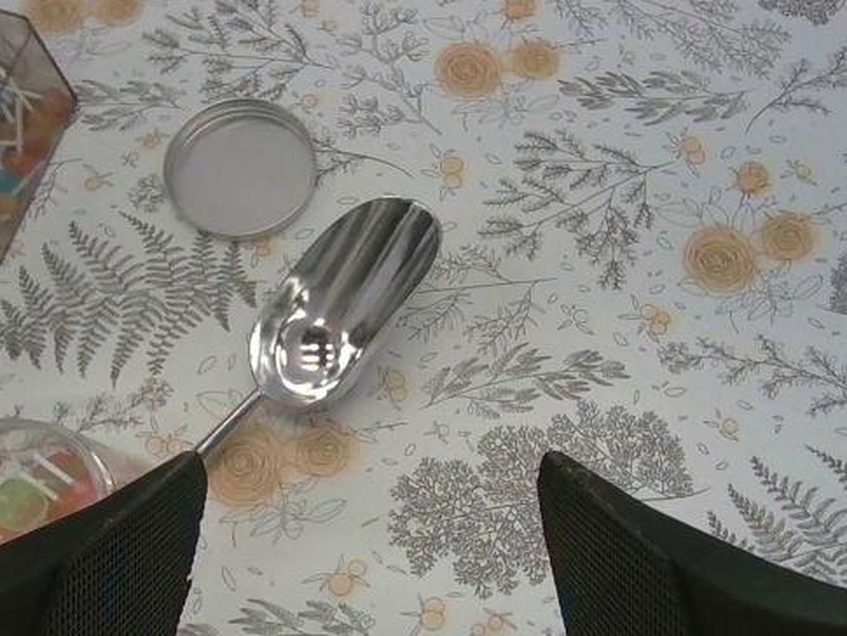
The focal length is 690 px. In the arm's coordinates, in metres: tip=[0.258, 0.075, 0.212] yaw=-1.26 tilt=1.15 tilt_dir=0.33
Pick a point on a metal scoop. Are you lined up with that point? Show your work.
Metal scoop: at (318, 329)
Where the gripper would land if it went straight down: (388, 527)
Offset right in the picture ≈ -0.033 m
Offset up in the picture ≈ 0.089 m
Picture right, in the arm's axes = (cos(yaw), sin(yaw)) = (cos(-1.26), sin(-1.26)) = (0.306, -0.952)
Picture up, in the arm's axes = (-sin(yaw), cos(yaw)) = (0.952, 0.306)
Move = offset right × picture right + offset up × picture up = -0.033 × (0.306, -0.952) + 0.089 × (0.952, 0.306) = (0.075, 0.059) m
Target = tip + move = (0.258, 0.075) + (0.075, 0.059) = (0.333, 0.134) m
Length of the move = √(0.075² + 0.059²) = 0.095 m
Lined up (within 0.02 m)? 0.095 ≥ 0.02, so no
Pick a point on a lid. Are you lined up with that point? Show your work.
Lid: at (241, 161)
Where the gripper would land if it went straight down: (388, 527)
Offset right in the picture ≈ -0.085 m
Offset up in the picture ≈ 0.205 m
Picture right, in the arm's axes = (cos(yaw), sin(yaw)) = (cos(-1.26), sin(-1.26)) = (0.306, -0.952)
Picture up, in the arm's axes = (-sin(yaw), cos(yaw)) = (0.952, 0.306)
Move = offset right × picture right + offset up × picture up = -0.085 × (0.306, -0.952) + 0.205 × (0.952, 0.306) = (0.169, 0.144) m
Target = tip + move = (0.258, 0.075) + (0.169, 0.144) = (0.427, 0.219) m
Length of the move = √(0.169² + 0.144²) = 0.222 m
Lined up (within 0.02 m)? 0.222 ≥ 0.02, so no
